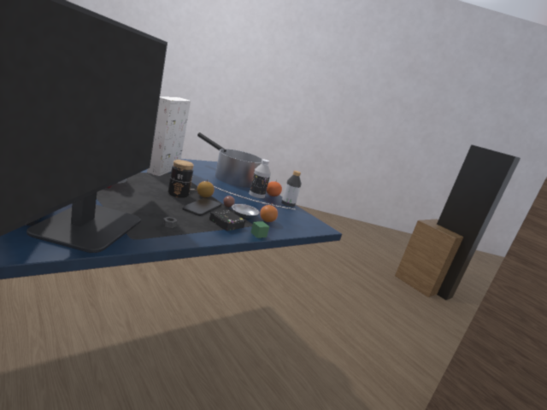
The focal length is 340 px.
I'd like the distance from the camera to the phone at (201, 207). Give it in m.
Approx. 1.11 m
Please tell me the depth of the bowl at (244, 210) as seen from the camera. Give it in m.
Approx. 1.19 m
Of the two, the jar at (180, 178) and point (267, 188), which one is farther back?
Point (267, 188)
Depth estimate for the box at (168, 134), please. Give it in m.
Approx. 1.30 m
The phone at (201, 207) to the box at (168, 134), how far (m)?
Approx. 0.37 m
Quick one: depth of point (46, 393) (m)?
Approx. 1.24 m
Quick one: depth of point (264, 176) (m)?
Approx. 1.36 m
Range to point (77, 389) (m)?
Approx. 1.29 m
